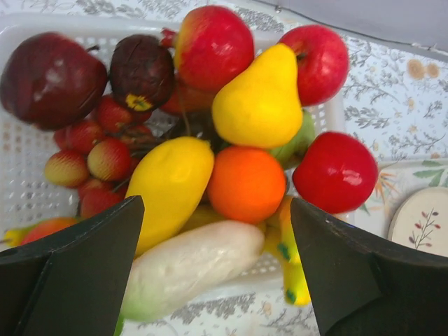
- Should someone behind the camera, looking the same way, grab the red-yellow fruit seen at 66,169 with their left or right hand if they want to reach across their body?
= right
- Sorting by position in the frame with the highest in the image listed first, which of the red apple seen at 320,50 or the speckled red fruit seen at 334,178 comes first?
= the red apple
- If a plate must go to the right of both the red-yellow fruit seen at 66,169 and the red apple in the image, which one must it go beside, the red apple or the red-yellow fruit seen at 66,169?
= the red apple
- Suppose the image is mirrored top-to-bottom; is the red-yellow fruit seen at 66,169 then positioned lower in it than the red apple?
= no
